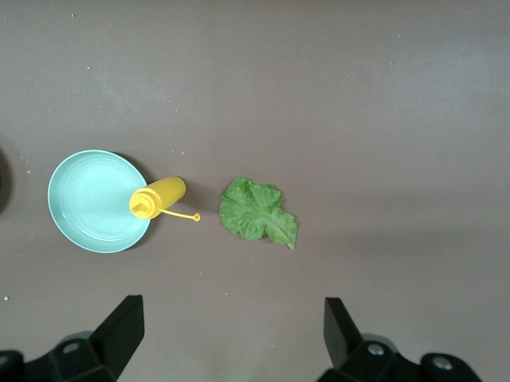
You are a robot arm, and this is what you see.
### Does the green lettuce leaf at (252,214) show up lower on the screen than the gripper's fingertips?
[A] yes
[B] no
B

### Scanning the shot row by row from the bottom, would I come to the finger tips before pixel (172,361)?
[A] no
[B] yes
A

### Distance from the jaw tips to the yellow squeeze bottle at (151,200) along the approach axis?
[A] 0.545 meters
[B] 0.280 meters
B

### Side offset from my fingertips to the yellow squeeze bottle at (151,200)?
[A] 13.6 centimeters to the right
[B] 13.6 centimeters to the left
B

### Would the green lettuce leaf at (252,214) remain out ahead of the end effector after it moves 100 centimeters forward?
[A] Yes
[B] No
B

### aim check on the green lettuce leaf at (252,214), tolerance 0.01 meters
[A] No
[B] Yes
A

